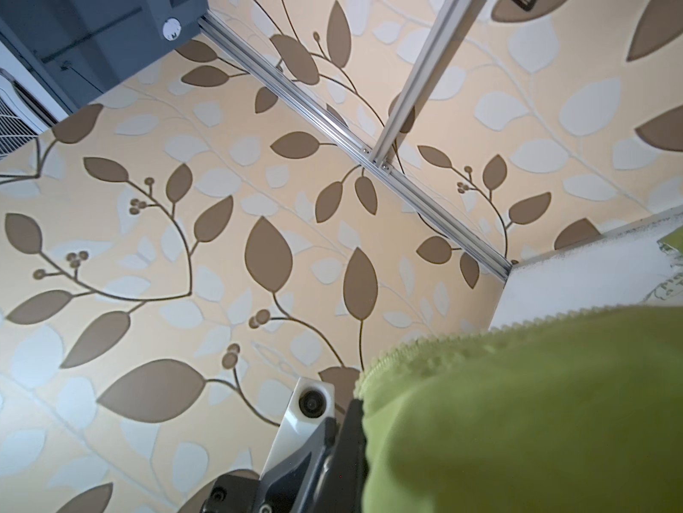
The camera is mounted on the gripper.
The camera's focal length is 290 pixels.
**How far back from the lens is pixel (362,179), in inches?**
In this image, the depth of pixel (362,179) is roughly 28.2 inches.

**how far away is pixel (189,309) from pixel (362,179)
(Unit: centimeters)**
Straight-line distance, pixel (362,179) to pixel (189,309): 45.9 centimeters.

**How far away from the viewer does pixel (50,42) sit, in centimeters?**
The depth of pixel (50,42) is 222.6 centimeters.

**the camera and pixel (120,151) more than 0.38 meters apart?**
Yes.

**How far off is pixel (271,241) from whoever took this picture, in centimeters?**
In this image, the depth of pixel (271,241) is roughly 62.9 centimeters.

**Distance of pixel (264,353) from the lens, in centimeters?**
In this image, the depth of pixel (264,353) is roughly 57.1 centimeters.

